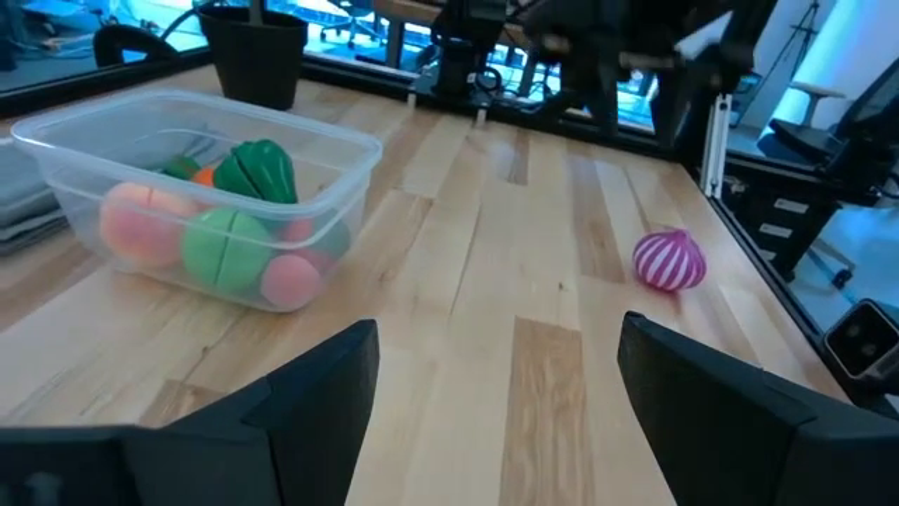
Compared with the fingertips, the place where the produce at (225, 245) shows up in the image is higher.
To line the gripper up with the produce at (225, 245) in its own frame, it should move 5.2 inches left and 0.8 inches down.
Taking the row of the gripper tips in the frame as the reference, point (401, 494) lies below it.
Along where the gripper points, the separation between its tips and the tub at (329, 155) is 8.9 inches.
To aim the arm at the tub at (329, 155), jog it 3.9 inches left and 0.6 inches up.
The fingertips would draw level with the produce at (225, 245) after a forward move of 5.2 inches.
